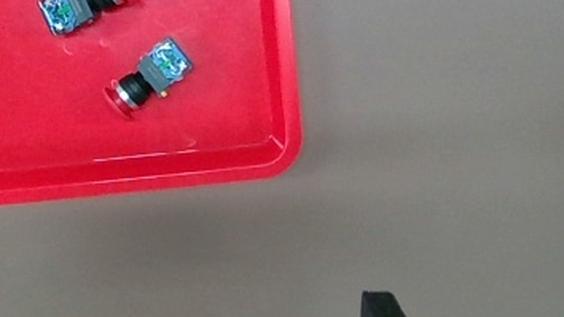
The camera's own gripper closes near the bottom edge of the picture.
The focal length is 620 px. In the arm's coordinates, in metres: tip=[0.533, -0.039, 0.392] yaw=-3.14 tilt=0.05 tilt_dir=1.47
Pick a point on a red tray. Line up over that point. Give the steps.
Red tray: pixel (18, 123)
Where the gripper would land: (211, 77)
Offset right in the image ≈ -0.178 m
Offset up in the image ≈ -0.040 m
Image right, in the arm's axes = (cos(yaw), sin(yaw)) = (cos(-3.14), sin(-3.14)) = (-1.000, -0.002)
Image up, in the arm's axes = (-sin(yaw), cos(yaw)) = (0.002, -1.000)
Move = offset right · image right + offset up · image up = -0.178 · (-1.000, -0.002) + (-0.040) · (0.002, -1.000) = (0.178, 0.040) m
Target = tip + move = (0.533, -0.039) + (0.178, 0.040) = (0.711, 0.001) m
Length of the move = √(0.178² + 0.040²) = 0.182 m
Already lined up (within 0.02 m)? 0.182 ≥ 0.02, so no
